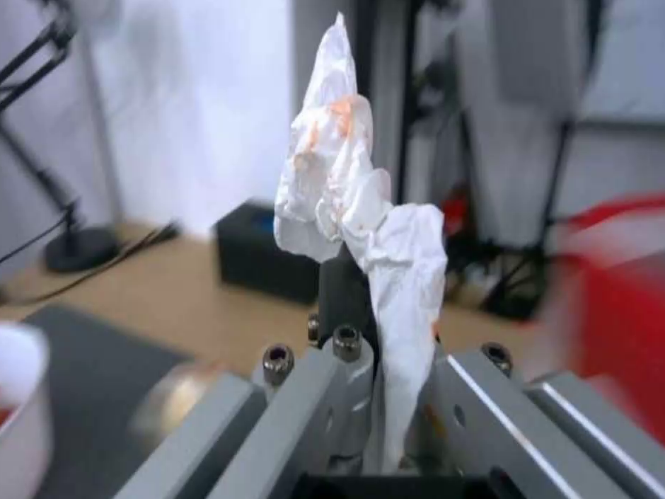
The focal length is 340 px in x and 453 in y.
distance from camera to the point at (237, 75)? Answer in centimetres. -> It's 68.0 centimetres away.
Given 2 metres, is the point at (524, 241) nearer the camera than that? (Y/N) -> N
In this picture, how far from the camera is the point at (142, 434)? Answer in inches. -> About 14.8 inches.
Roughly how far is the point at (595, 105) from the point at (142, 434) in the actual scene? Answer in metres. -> Best guess: 2.762 metres.
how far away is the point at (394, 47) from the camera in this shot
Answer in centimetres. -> 101.9 centimetres.
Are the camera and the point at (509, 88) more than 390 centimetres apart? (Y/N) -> N
